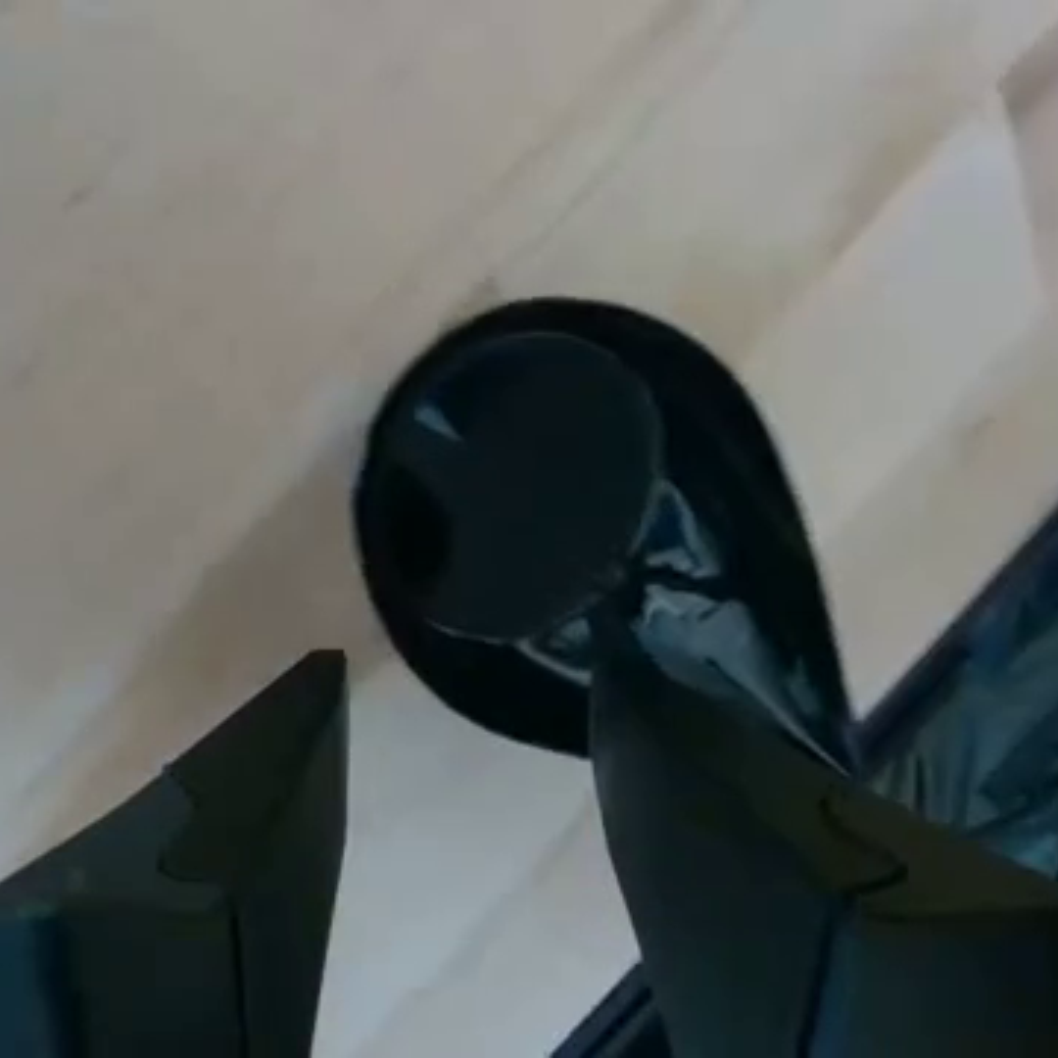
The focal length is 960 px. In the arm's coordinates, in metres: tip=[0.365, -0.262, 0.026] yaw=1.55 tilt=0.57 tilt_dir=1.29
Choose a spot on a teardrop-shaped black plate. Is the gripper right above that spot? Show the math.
Teardrop-shaped black plate: pixel (545, 504)
Spot straight below the gripper: (485, 702)
Offset right in the picture ≈ 0.005 m
Offset up in the picture ≈ 0.025 m
Picture right, in the arm's axes = (cos(yaw), sin(yaw)) = (cos(1.55), sin(1.55)) = (0.021, 1.000)
Picture up, in the arm's axes = (-sin(yaw), cos(yaw)) = (-1.000, 0.021)
Move = offset right * picture right + offset up * picture up = 0.005 * (0.021, 1.000) + 0.025 * (-1.000, 0.021) = (-0.025, 0.006) m
New position = tip + move = (0.365, -0.262) + (-0.025, 0.006) = (0.340, -0.256) m
Distance to move = sqrt((-0.025)^2 + 0.006^2) = 0.026 m
Lined up (within 0.02 m)? 0.026 >= 0.02, so no
